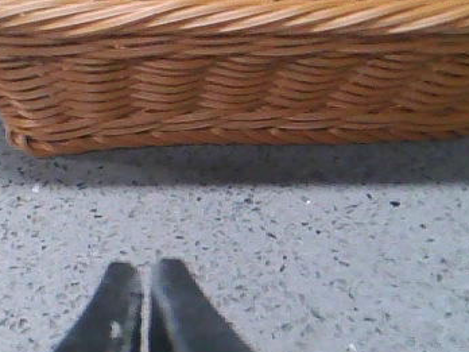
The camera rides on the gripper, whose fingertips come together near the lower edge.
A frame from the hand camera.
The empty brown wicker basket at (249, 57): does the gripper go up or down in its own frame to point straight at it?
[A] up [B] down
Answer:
[A]
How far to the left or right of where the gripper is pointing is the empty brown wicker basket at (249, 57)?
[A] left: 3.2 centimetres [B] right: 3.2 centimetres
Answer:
[B]
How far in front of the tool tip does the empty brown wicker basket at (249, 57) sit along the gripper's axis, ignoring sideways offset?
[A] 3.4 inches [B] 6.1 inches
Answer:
[A]
